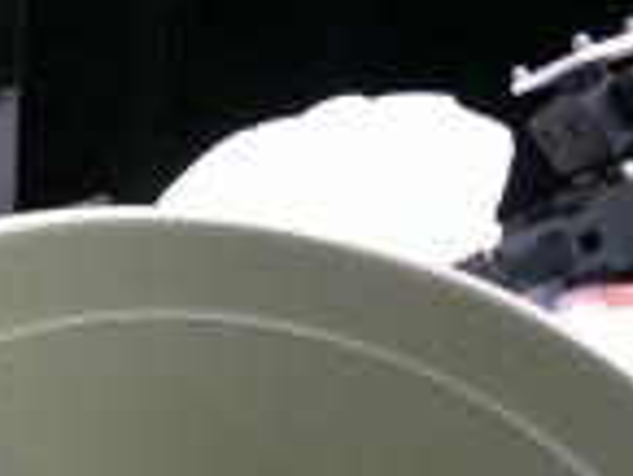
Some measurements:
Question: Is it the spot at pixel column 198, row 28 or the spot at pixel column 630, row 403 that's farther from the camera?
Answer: spot at pixel column 198, row 28

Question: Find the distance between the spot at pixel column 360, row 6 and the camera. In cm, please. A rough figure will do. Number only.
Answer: 162

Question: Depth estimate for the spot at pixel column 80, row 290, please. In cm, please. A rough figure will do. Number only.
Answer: 25

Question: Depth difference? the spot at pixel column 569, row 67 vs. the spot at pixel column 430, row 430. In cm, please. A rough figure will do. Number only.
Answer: 13

